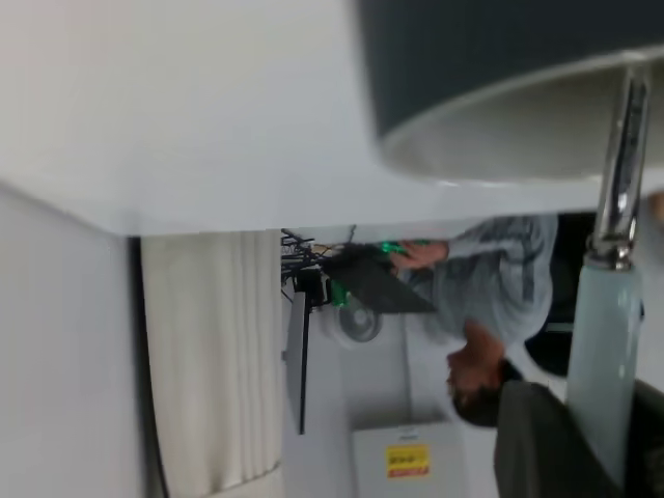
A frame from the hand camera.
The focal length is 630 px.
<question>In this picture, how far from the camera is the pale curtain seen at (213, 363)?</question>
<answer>0.81 m.</answer>
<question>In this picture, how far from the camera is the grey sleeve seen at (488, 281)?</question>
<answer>1.88 m.</answer>
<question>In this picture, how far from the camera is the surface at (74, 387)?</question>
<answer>0.62 m.</answer>
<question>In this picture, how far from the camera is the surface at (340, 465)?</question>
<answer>3.03 m.</answer>
